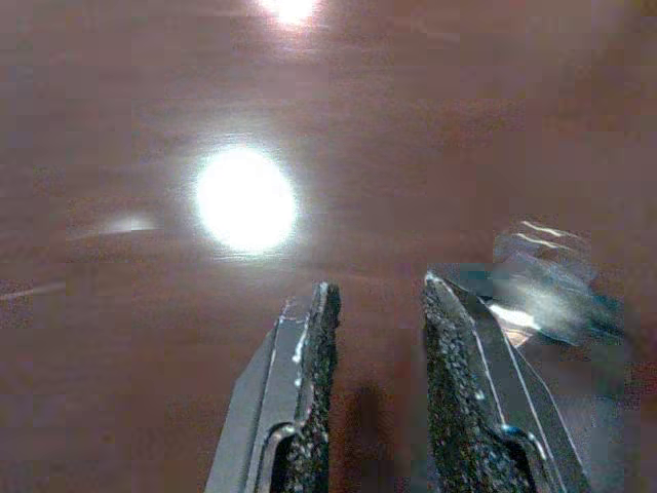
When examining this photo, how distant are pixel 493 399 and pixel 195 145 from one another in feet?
0.508

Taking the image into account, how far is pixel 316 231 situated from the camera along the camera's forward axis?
0.517 feet

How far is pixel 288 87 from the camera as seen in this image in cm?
19.4

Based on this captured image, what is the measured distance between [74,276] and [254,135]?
8.9 centimetres

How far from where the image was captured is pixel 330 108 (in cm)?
18.8

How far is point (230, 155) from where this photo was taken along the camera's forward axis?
176 mm

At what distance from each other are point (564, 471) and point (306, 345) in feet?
0.149

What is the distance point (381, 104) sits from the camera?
0.188 m

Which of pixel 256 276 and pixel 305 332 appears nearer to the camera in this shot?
pixel 305 332

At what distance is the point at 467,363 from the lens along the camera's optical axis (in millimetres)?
74

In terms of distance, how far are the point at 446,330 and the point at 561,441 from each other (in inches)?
1.11

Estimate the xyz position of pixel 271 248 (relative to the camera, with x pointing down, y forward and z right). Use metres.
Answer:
(0.001, 0.154, -0.022)

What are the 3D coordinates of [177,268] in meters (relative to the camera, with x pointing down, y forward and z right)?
(0.008, 0.148, -0.054)

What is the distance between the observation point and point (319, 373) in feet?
0.265

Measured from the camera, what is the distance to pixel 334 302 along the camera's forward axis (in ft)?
0.349

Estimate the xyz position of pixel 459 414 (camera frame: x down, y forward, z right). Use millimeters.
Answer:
(30, 73, 23)

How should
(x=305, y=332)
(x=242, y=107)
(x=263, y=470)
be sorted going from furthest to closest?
(x=242, y=107) > (x=305, y=332) > (x=263, y=470)

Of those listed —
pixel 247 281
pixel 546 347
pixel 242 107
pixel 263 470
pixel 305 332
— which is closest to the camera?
pixel 263 470

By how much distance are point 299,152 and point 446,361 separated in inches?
4.72

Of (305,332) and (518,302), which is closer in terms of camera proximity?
(305,332)

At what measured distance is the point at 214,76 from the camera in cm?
19.7

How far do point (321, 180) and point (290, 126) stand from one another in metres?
0.033

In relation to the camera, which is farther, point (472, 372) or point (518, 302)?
point (518, 302)
